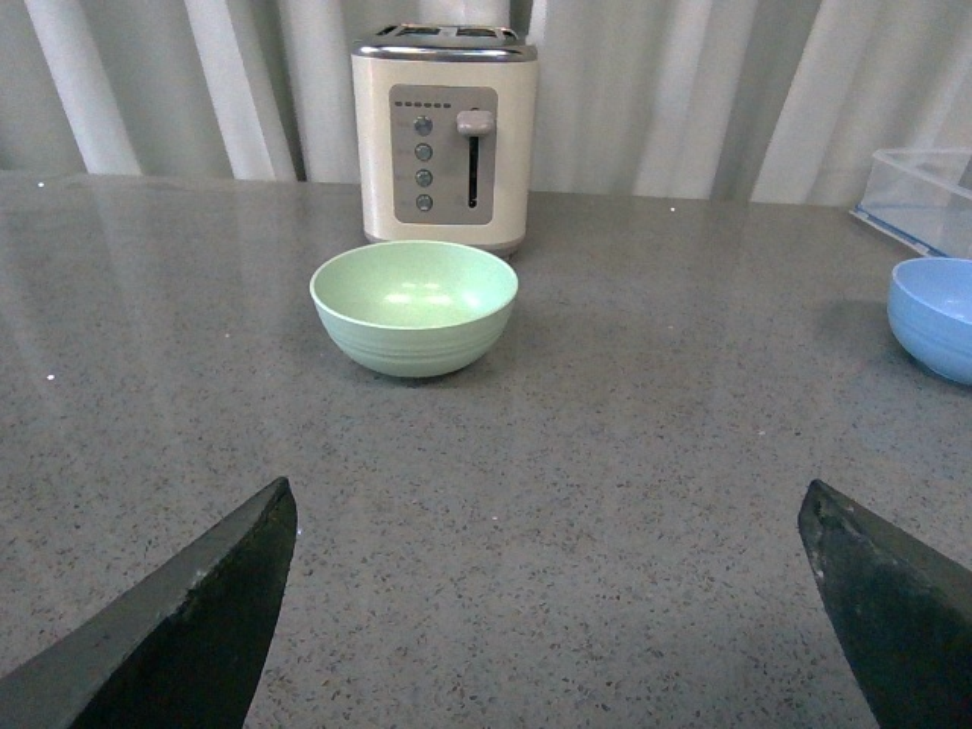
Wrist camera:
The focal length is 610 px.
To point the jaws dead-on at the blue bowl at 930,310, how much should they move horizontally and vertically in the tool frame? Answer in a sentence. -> It's 29.1 cm to the right and 9.6 cm down in the gripper's frame.
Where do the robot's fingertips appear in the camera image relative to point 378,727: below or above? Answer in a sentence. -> The robot's fingertips appear above point 378,727 in the camera image.
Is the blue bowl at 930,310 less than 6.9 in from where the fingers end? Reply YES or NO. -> NO
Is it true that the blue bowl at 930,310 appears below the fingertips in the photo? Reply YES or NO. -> NO.
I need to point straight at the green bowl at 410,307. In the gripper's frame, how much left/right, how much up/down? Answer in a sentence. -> It's 6.5 cm to the left and 11.7 cm down in the gripper's frame.
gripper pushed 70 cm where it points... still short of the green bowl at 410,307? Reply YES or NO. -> NO
